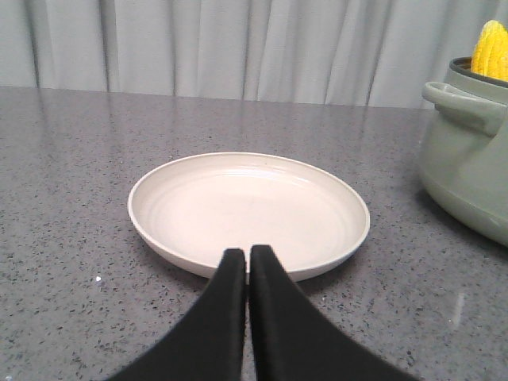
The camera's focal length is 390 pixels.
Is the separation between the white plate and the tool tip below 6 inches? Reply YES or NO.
NO
